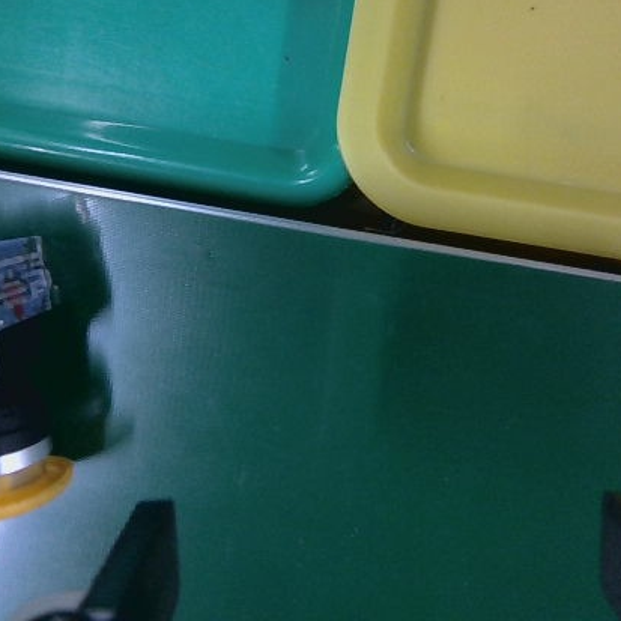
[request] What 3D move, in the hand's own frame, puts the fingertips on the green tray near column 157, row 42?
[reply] For the jaws to reach the green tray near column 157, row 42, they need to travel 8.0cm to the left, 12.9cm up and 12.7cm forward.
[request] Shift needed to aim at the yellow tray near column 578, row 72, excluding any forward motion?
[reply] The lateral and vertical move bringing the gripper in line with the yellow tray near column 578, row 72 is 8.0cm to the right and 11.6cm up.
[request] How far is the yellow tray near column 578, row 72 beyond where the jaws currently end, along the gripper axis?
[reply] The forward distance from the fingertips along the tool axis to the yellow tray near column 578, row 72 is 11.7cm.
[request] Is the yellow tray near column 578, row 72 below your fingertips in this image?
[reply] No.
